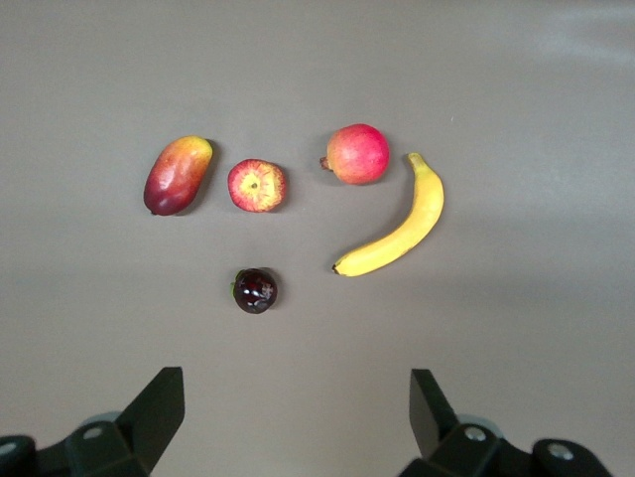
Along the approach direction, how far is the apple located at [258, 186] past the fingertips (inches)? Reply in plain English. Along the tool axis, the apple located at [258, 186] sits beyond the tool tip by 12.9 inches.
Say the move that gets the fingers lined up with the apple located at [258, 186]. In inches, please. Reply in plain English. The planar move that aligns the end effector with the apple located at [258, 186] is 2.7 inches left and 4.1 inches up.
to get to the banana located at [413, 227], which way does the gripper go and how far on each axis
In inches, please. Reply in plain English. The displacement from the fingertips to the banana located at [413, 227] in the end-effector frame is 5.1 inches right, 2.1 inches up and 13.2 inches forward.
